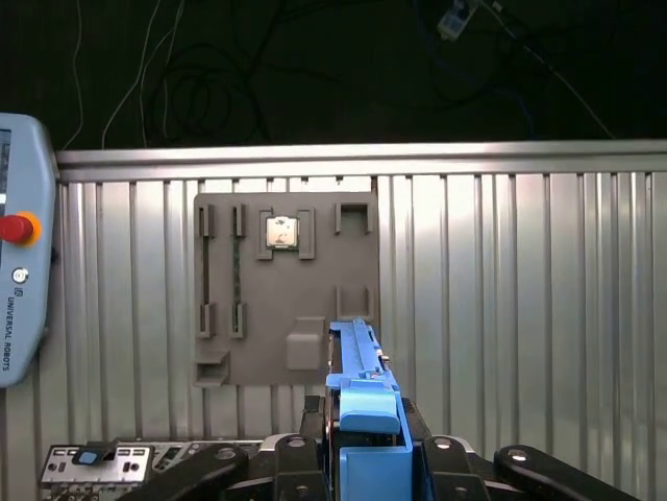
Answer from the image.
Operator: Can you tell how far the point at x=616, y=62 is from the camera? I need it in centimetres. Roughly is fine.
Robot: I'd estimate 132 cm.
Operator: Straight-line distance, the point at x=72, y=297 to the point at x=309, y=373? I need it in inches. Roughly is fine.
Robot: approx 11 in
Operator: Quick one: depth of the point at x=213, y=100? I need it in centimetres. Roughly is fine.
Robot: Close to 131 cm.
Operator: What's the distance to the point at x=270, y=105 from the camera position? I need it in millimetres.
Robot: Approximately 1309 mm.
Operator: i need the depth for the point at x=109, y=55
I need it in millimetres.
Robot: Roughly 1314 mm from the viewpoint.
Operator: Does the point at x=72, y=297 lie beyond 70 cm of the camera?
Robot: no
